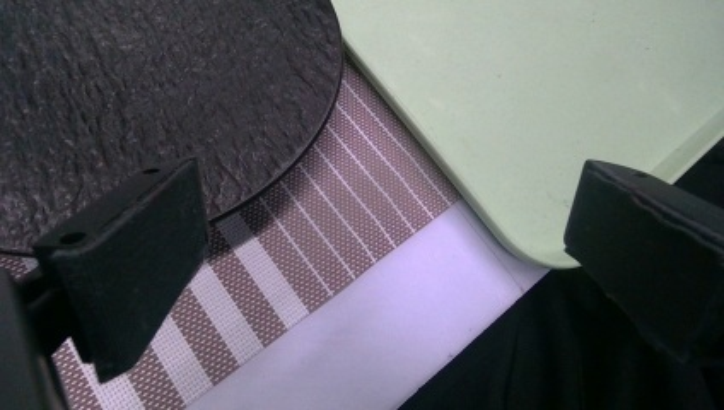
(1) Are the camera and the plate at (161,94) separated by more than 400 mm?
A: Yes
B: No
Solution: B
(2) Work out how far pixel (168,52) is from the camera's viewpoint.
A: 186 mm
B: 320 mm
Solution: A
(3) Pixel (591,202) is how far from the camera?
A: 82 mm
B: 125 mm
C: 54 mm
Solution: A
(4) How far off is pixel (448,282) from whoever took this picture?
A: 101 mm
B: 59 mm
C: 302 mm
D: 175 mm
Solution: D
